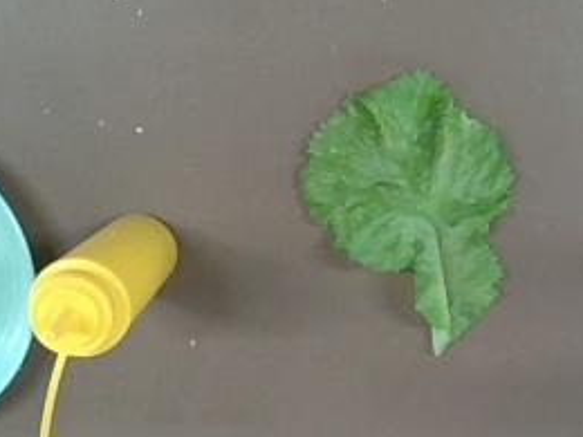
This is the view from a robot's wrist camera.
Q: the green lettuce leaf, width
Measure in cm.
A: 14.3 cm
Q: Which has the larger depth value, the green lettuce leaf or the yellow squeeze bottle?
A: The green lettuce leaf
Q: what's the real distance the green lettuce leaf @ (x=406, y=178) to the yellow squeeze bottle @ (x=88, y=294)
Measure in cm.
A: 21.2 cm
